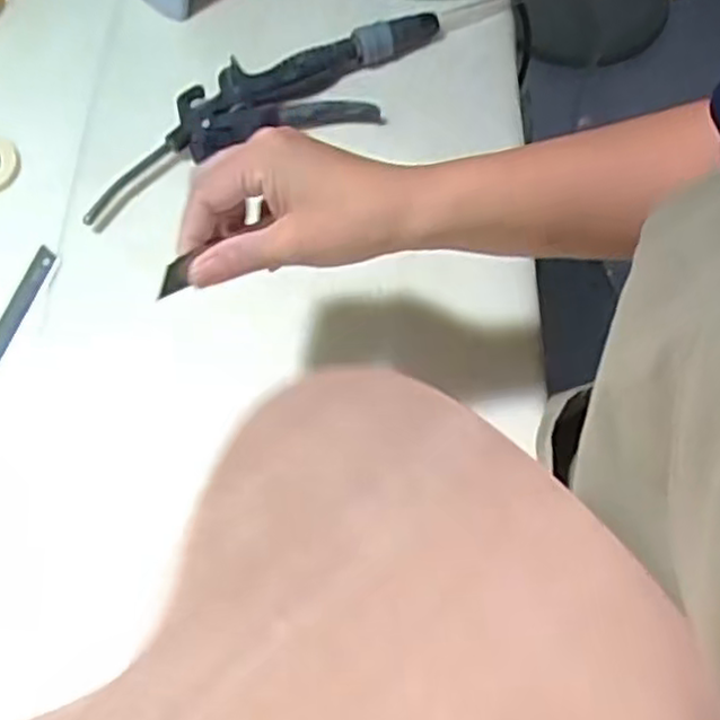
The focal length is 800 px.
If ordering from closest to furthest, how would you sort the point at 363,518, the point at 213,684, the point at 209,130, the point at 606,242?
the point at 213,684 → the point at 363,518 → the point at 606,242 → the point at 209,130

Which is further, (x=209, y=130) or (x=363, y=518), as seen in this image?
(x=209, y=130)

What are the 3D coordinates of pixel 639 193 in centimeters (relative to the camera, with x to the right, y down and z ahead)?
(12.9, -7.7, 36.5)

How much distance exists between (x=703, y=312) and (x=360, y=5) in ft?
1.702

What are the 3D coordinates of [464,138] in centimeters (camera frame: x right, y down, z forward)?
(8.4, -17.8, 63.4)

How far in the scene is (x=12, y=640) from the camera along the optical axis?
46.6 cm

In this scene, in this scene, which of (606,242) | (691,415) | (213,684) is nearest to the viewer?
(213,684)

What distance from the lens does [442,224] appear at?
36.8 cm

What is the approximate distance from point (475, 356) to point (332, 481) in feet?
0.882

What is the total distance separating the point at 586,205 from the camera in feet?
1.210

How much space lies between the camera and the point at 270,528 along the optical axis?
245mm

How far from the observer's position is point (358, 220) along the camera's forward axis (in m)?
0.359

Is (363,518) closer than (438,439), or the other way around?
(363,518)

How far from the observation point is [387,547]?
257mm

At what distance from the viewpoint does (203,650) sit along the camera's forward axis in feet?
0.696

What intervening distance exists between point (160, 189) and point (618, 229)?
0.333 m

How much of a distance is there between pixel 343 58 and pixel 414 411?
0.391 meters

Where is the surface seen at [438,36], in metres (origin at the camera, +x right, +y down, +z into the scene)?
(0.061, -0.252, 0.615)

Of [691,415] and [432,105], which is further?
[432,105]

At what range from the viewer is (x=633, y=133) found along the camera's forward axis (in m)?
0.377

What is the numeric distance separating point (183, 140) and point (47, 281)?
0.141 metres

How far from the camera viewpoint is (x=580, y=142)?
376 mm

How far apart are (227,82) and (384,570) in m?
0.427
